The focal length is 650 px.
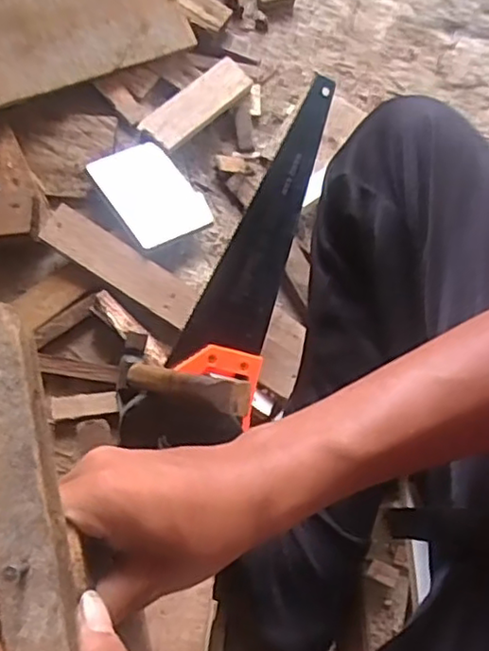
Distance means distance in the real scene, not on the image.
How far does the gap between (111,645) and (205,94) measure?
0.758 metres

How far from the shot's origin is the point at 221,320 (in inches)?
27.59

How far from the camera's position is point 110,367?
0.725m

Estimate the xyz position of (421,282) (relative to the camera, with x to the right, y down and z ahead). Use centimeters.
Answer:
(13.7, -3.3, 51.8)

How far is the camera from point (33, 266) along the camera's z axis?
786 millimetres

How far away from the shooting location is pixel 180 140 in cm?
83.4

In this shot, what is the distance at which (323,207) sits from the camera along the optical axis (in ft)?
1.916

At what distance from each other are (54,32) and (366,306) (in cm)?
54.6

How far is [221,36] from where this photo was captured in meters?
0.913

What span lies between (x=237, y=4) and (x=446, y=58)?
30.7 cm

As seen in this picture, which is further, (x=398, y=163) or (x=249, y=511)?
(x=398, y=163)

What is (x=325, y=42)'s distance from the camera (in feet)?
3.131

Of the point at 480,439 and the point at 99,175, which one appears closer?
the point at 480,439

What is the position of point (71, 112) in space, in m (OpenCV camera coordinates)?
(-0.220, -0.266, 0.831)

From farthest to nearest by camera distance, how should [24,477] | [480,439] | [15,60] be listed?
[15,60] > [480,439] > [24,477]

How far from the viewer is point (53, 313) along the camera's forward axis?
744mm

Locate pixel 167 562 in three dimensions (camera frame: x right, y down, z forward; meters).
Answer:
(-0.035, 0.109, 0.289)

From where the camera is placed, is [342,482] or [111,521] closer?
[111,521]

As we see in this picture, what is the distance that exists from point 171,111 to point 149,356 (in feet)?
1.093

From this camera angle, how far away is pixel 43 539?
237 millimetres

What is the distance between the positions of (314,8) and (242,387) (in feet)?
2.289

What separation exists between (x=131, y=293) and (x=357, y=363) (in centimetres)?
31.7

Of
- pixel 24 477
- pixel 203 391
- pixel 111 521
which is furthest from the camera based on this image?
pixel 203 391
